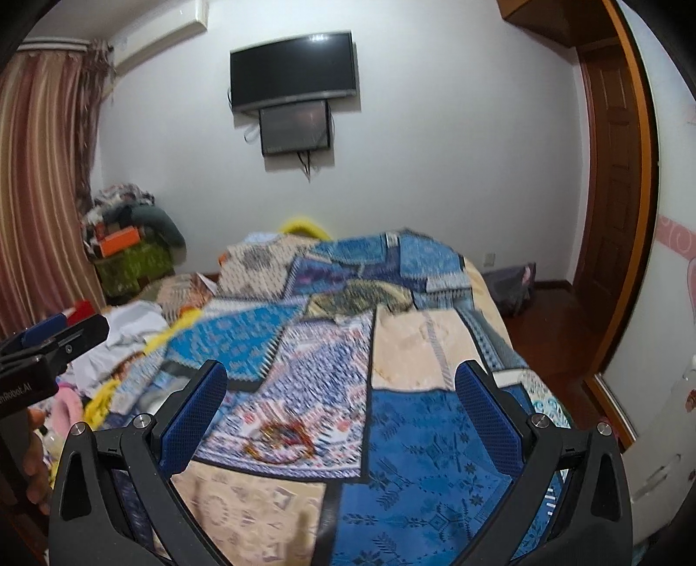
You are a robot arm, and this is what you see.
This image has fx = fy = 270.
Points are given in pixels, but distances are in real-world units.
Query: Find the distance between point column 364, row 190 and point column 247, row 149. Answer in a sentence.
Result: distance from point column 364, row 190 to point column 247, row 149 is roughly 76 centimeters
Query: depth of point column 348, row 285
Answer in a sentence.
Result: Measured from the camera, point column 348, row 285 is 65 centimeters away.
Query: Measure the straight-line distance from point column 554, row 204 to point column 452, row 237. Answer in a sentence.
Result: Going straight from point column 554, row 204 to point column 452, row 237 covers 88 centimeters.
Query: Any idea how far point column 494, row 483 is from point column 533, row 411? Answer in a sentence.
Result: The distance separating point column 494, row 483 and point column 533, row 411 is roughly 12 centimeters.
